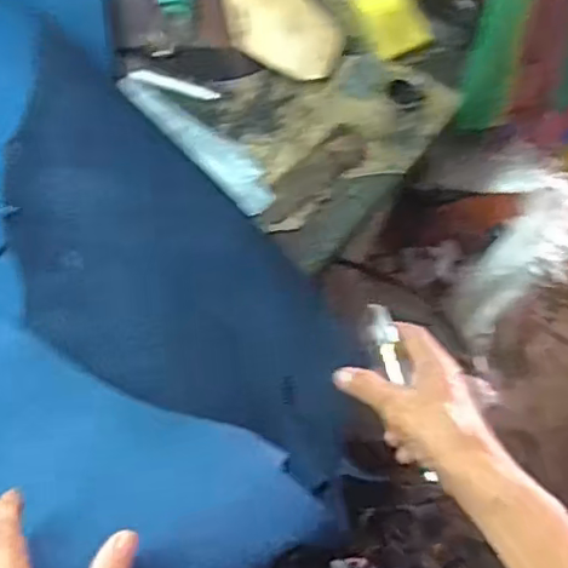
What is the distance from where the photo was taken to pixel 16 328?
1.836 ft

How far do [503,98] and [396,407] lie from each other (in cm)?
36.8

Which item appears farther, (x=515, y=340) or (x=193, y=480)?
(x=515, y=340)

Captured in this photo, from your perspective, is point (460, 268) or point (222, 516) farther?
point (460, 268)

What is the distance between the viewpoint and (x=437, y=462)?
0.490 metres

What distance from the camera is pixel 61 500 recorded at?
503 millimetres

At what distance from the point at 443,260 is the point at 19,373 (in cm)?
57.4

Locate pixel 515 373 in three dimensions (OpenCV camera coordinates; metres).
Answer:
(0.483, 0.186, 1.528)

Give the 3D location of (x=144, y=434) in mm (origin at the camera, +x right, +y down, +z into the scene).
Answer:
(-105, 113, 534)

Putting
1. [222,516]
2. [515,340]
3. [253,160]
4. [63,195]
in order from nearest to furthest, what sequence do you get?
[222,516] → [63,195] → [253,160] → [515,340]

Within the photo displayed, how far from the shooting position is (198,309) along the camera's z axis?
0.571m

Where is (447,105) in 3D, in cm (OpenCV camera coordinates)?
(16.6, -18.1, 72.3)

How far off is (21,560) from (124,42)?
1.764ft

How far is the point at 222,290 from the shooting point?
57.5 centimetres

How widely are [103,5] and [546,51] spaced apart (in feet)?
1.498

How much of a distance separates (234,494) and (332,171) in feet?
1.083

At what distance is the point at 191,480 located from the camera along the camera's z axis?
1.680 ft

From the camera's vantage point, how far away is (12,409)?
533mm

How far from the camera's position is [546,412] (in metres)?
1.502

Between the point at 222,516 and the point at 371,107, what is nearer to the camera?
the point at 222,516

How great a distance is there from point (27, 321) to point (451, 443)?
13.23 inches

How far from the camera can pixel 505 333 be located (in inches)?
60.72

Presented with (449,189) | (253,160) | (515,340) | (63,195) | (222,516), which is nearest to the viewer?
(222,516)
